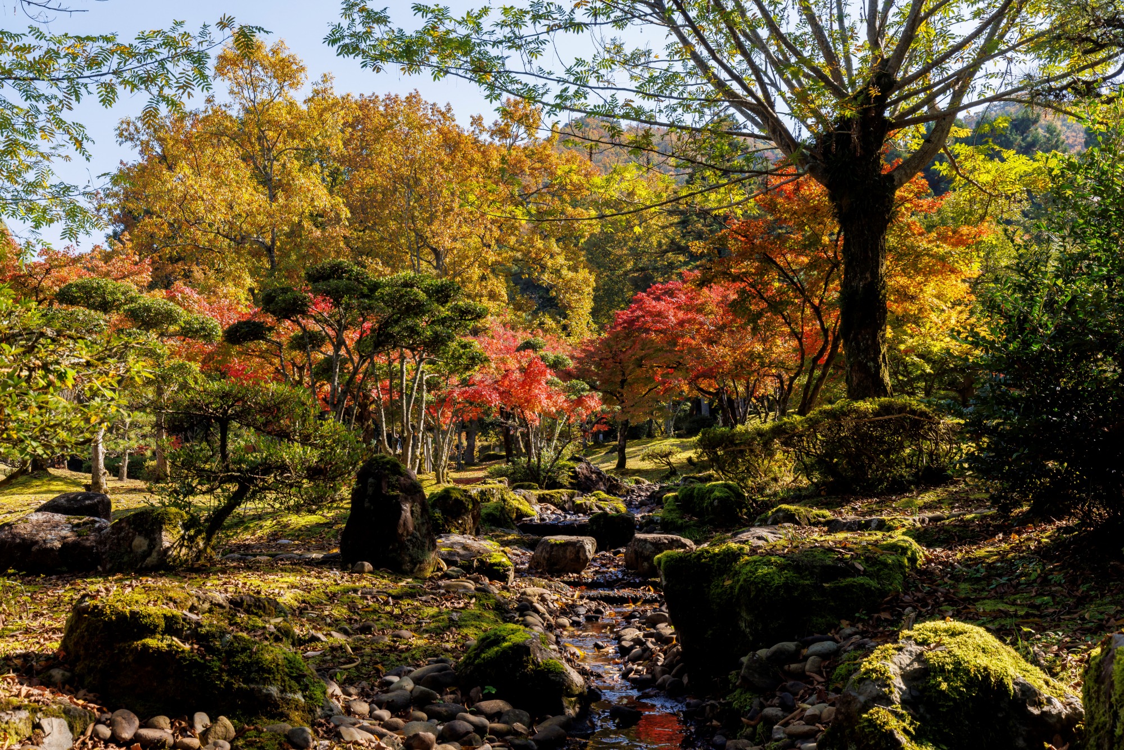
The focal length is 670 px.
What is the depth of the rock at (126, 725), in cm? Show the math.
Endpoints: (124, 709), (124, 742)
Actual size ≈ 16.2 cm
Size in pixels = 742 - 709 = 33 px
Depth = focal length · actual size / size in pixels = 670 · 16.2 / 33 = 328.9 cm
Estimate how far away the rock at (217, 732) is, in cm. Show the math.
Endpoints: (203, 745), (230, 721)
Actual size ≈ 18.7 cm
Size in pixels = √((230 - 203)² + (745 - 721)²) = 36 px
Depth = focal length · actual size / size in pixels = 670 · 18.7 / 36 = 348.0 cm
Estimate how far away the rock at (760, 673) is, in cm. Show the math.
Endpoints: (739, 678), (780, 678)
Actual size ≈ 26.8 cm
Size in pixels = 780 - 739 = 41 px
Depth = focal length · actual size / size in pixels = 670 · 26.8 / 41 = 438.0 cm
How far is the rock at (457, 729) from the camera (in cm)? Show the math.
Endpoints: (440, 732), (474, 730)
Actual size ≈ 20.5 cm
Size in pixels = √((474 - 440)² + (732 - 730)²) = 34 px
Depth = focal length · actual size / size in pixels = 670 · 20.5 / 34 = 404.0 cm
